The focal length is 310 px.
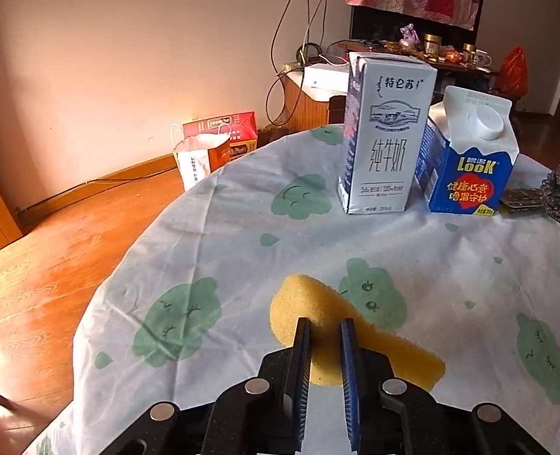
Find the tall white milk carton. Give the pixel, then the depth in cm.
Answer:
[387,141], 21.3 cm

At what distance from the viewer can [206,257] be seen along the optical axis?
21.6 cm

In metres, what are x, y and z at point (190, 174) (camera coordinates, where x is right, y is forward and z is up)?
(-0.363, 1.202, 0.214)

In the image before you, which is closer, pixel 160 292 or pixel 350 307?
pixel 350 307

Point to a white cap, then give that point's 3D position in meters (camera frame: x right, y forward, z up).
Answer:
(489, 123), at (0.163, 0.196, 0.088)

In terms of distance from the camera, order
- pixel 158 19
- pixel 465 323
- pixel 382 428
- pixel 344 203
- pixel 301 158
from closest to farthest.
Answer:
pixel 382 428
pixel 465 323
pixel 344 203
pixel 301 158
pixel 158 19

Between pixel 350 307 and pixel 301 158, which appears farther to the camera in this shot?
pixel 301 158

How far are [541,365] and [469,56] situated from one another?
64.52 inches

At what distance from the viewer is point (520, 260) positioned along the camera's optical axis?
202 mm

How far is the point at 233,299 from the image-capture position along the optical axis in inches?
7.50

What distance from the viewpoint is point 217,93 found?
140.8 cm

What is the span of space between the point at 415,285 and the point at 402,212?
8.4 centimetres

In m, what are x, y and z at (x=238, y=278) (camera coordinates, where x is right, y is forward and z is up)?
(-0.028, 0.203, -0.034)

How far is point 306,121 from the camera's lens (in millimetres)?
1372

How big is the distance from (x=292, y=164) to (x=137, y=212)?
1188 millimetres

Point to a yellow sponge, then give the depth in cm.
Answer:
[294, 303], 12.5 cm

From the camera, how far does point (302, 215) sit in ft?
0.828

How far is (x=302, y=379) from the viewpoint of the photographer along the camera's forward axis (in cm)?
7.8

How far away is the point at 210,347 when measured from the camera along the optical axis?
16.5 centimetres

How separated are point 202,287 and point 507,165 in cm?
26.7
